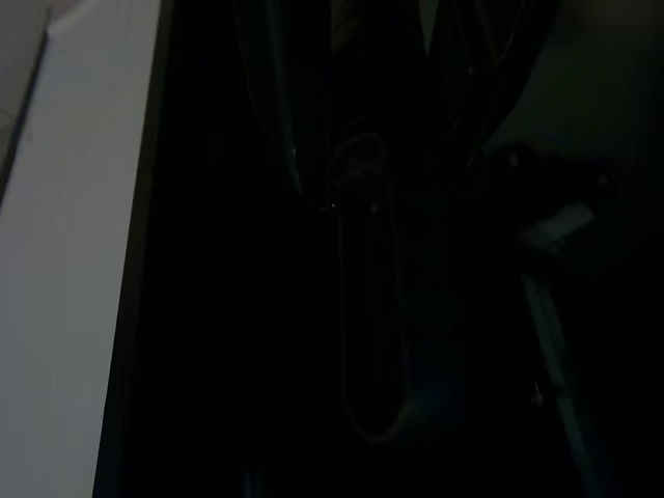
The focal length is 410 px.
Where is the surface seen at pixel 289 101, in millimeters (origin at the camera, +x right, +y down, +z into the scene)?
(-7, -26, 70)

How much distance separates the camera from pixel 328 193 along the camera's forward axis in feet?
0.305

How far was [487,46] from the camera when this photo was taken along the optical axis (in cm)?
6.7

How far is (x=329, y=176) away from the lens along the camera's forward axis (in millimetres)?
85

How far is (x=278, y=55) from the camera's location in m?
0.066

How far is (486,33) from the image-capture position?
6.7cm

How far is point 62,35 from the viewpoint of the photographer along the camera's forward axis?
2.788ft

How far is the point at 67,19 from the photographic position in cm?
83.2

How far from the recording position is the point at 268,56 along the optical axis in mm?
66

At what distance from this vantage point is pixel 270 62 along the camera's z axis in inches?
2.65
